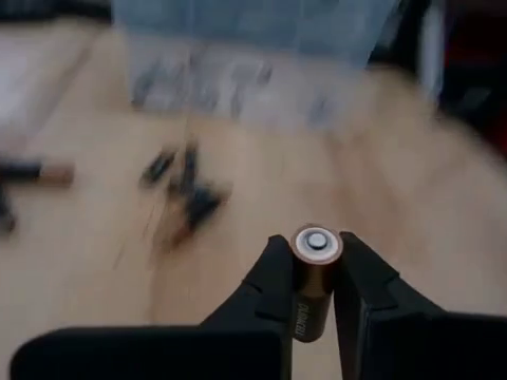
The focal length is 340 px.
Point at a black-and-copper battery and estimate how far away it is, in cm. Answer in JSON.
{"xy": [316, 242], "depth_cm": 9.2}
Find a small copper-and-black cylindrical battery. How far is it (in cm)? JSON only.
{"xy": [7, 170], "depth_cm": 21.5}
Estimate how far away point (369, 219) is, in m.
0.256
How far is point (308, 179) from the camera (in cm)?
28.2
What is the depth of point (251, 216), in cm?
23.6
